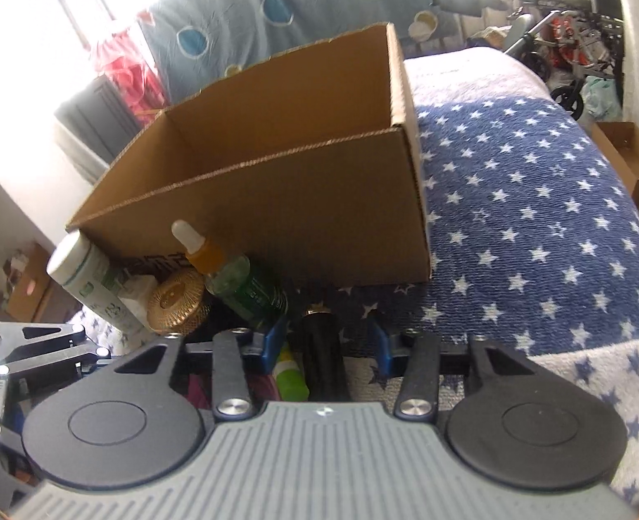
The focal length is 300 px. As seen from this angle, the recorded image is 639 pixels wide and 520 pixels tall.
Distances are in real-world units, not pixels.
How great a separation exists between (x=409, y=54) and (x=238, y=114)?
5.243 ft

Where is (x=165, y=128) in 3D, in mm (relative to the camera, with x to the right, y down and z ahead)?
(-230, -194, 394)

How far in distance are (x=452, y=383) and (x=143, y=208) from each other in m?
0.245

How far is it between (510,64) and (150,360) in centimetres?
61.2

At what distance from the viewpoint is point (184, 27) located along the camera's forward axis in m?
1.503

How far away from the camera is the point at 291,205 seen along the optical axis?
0.183 m

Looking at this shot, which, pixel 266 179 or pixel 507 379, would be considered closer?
pixel 507 379

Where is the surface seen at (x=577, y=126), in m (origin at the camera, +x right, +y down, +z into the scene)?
(0.316, -0.159, 0.256)

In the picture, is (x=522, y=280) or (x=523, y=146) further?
(x=523, y=146)

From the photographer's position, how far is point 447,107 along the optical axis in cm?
34.5

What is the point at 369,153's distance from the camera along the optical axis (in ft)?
0.464

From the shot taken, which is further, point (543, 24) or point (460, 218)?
point (543, 24)

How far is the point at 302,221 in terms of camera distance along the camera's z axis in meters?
0.194

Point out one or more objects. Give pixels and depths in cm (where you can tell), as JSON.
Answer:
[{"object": "green tube", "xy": [292, 376]}, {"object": "green dropper bottle", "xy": [238, 280], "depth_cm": 21.2}, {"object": "white bottle", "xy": [89, 276], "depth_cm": 24.6}, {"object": "blue starred blanket", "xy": [527, 239], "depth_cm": 20.7}, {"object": "gold round lid", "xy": [176, 301], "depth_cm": 23.6}, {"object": "open cardboard box", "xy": [279, 177], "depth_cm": 16.4}]

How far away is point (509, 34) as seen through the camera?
2.971 ft

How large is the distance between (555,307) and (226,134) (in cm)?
44.1

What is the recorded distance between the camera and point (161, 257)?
26.6 cm

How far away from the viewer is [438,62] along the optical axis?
453 mm
